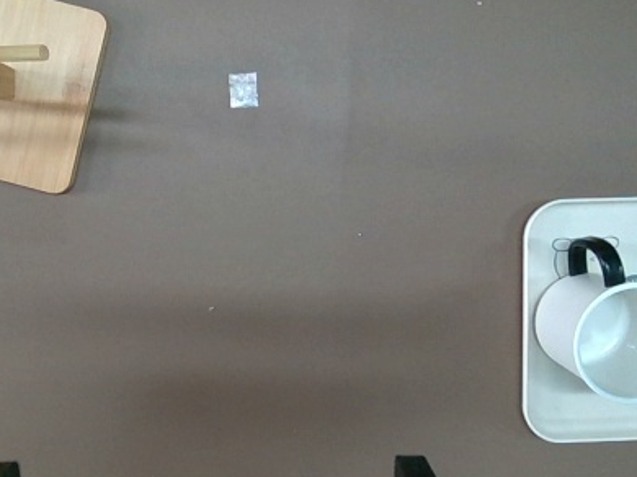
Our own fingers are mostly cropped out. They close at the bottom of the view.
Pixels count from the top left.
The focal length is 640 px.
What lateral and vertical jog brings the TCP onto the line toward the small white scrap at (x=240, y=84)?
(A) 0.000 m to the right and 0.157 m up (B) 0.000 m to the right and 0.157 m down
(A)
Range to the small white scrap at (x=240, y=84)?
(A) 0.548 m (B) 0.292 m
(A)
